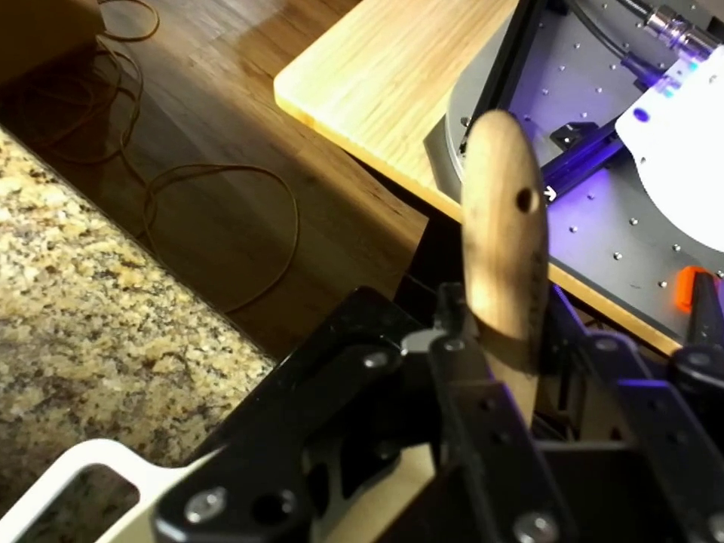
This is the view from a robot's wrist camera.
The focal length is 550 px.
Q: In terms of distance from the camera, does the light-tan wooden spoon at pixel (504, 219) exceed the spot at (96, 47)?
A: No.
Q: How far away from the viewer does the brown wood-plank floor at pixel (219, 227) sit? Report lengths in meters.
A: About 1.40 m.
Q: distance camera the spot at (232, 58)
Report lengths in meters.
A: About 1.65 m.
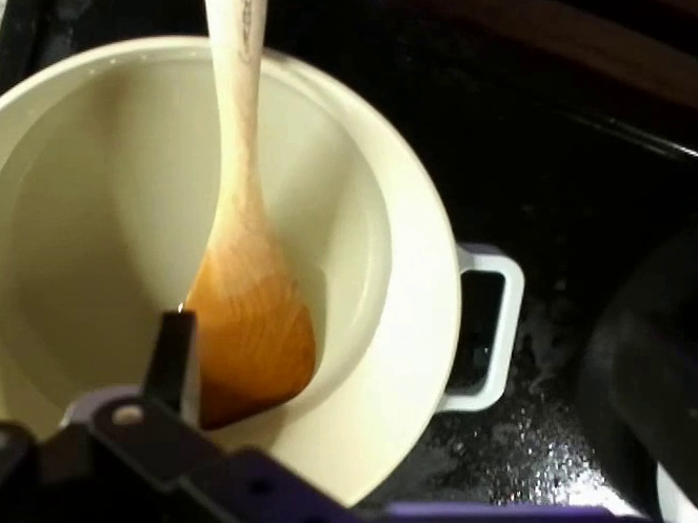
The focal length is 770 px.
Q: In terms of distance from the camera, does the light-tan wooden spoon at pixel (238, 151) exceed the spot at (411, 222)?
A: No.
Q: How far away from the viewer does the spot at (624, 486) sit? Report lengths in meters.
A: About 0.55 m.
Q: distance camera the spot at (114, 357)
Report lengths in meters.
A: About 0.44 m.
